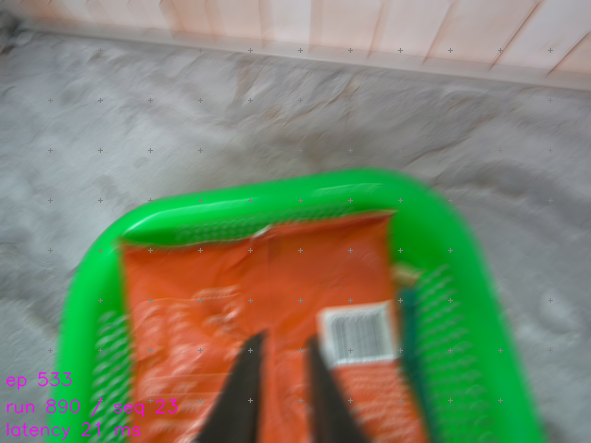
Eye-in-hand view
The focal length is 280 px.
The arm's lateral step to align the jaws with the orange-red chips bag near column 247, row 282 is 2.7 centimetres left.
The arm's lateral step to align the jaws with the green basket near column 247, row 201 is 2.8 centimetres left.
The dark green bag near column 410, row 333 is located 15.3 centimetres from the end effector's fingertips.
